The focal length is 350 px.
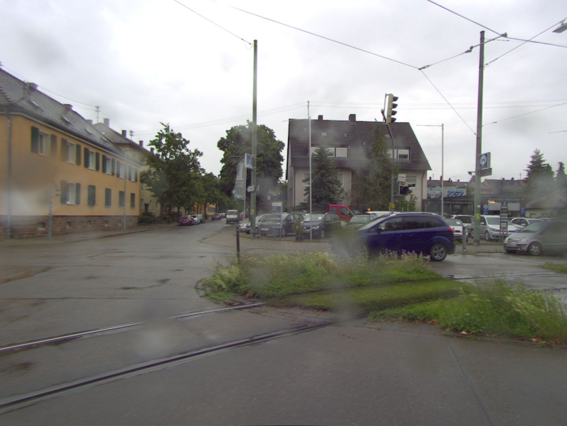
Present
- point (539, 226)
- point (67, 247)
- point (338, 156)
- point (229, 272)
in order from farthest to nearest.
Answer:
point (338, 156), point (539, 226), point (67, 247), point (229, 272)

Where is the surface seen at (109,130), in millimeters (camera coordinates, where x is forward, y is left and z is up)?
(45401, 22374, 10200)

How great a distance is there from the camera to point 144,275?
7.87 meters

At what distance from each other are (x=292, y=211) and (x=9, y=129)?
2677cm

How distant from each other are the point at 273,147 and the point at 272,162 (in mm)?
1746

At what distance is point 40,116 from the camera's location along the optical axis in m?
20.5

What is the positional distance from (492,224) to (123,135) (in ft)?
136

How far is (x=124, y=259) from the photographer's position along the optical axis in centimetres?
1060

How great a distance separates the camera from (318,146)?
35.5 meters

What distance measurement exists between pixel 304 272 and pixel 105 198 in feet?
91.3

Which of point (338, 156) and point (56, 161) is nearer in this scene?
point (56, 161)

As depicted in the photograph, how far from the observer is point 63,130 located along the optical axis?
23.4 m

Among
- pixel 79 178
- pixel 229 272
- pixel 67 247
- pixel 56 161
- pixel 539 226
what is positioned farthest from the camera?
pixel 79 178

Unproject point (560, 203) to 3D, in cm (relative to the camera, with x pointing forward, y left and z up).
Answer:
(4521, -3637, 112)

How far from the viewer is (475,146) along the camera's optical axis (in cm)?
2001

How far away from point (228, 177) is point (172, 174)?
12123 mm

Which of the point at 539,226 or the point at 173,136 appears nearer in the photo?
the point at 539,226

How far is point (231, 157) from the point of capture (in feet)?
121

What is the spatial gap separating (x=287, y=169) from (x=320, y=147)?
44.8ft

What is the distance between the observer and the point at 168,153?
4598 centimetres

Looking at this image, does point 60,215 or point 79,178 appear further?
point 79,178

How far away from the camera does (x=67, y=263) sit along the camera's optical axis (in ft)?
31.8

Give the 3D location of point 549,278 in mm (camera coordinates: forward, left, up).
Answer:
(8197, -6321, -1495)
